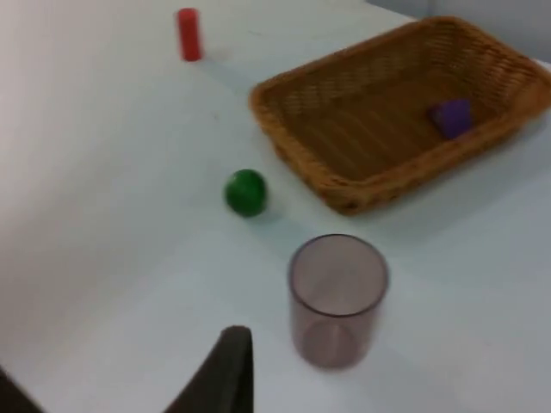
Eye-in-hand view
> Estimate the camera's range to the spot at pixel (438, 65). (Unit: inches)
26.1 in.
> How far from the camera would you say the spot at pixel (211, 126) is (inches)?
24.4 in.
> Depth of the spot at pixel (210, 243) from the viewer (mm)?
505 mm.
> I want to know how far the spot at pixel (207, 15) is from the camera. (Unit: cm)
79.0 cm.
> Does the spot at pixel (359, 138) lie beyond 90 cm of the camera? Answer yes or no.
No.
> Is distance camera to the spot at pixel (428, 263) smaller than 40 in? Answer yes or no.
Yes.
